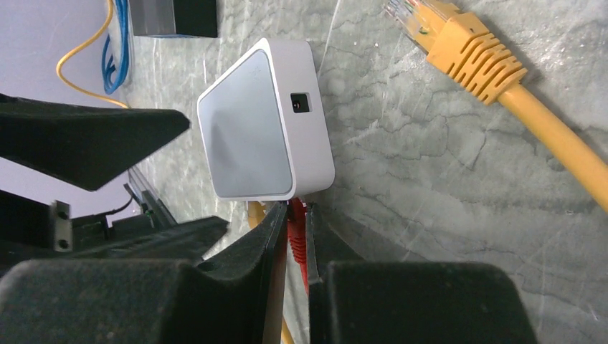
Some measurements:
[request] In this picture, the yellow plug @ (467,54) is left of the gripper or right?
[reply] From what I can see, right.
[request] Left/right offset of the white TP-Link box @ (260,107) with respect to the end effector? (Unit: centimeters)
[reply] 1.6cm to the left to line up with the white TP-Link box @ (260,107).
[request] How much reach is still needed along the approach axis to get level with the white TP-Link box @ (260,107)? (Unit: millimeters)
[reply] Roughly 29mm ahead of the tips.
